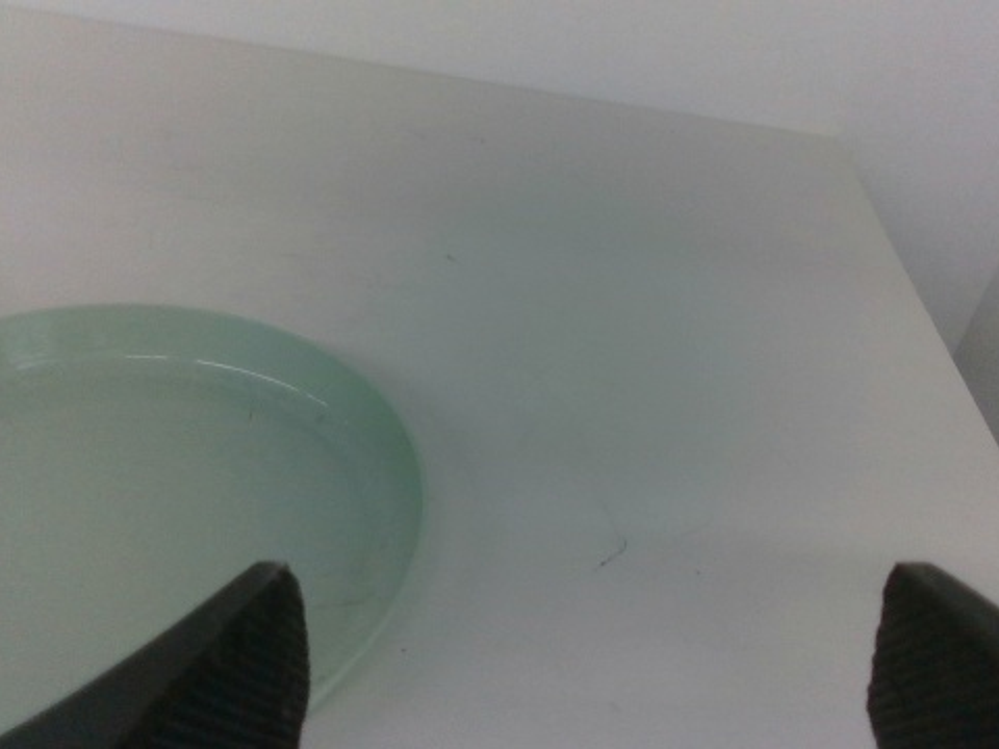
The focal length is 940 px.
> how far left-right is the mint bowl at (92, 479) relative to the hand
0.146 m left
> Please estimate how far the mint bowl at (92, 479) lies ahead of the gripper tips along its pointing axis.
0.160 m
